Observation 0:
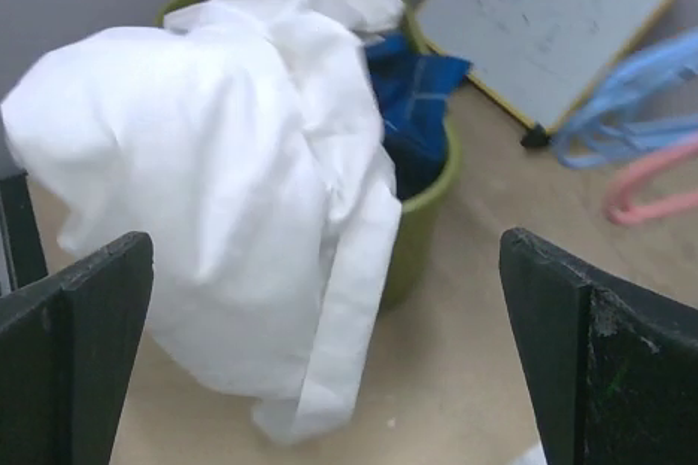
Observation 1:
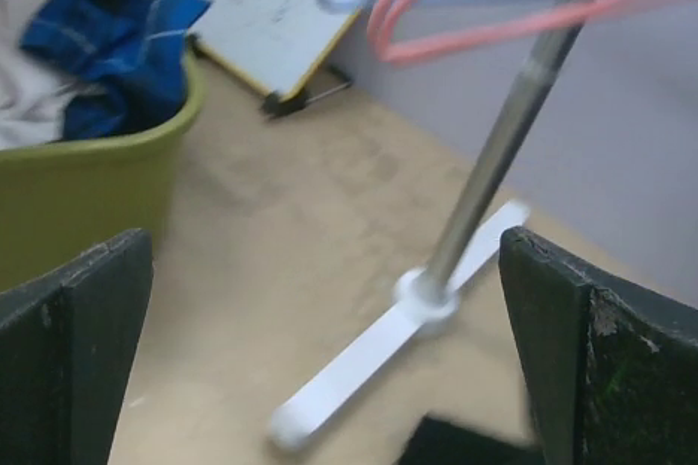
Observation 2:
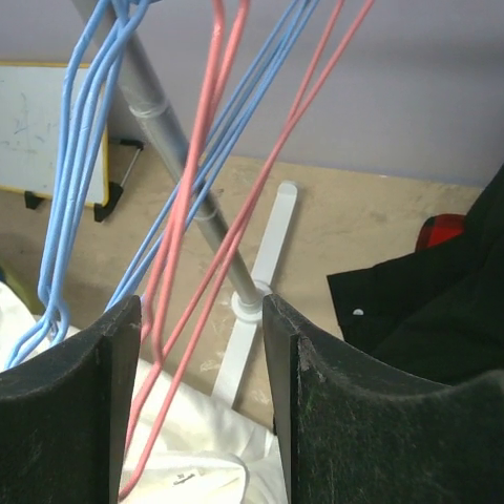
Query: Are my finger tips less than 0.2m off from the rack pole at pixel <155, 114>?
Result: yes
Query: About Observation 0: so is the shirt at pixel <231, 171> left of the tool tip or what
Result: yes
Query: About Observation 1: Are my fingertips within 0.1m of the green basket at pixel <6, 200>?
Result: no
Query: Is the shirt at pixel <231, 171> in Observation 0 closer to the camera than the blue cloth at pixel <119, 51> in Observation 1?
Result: yes
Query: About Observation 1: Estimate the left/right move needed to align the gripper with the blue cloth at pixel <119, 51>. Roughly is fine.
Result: left: 0.17m
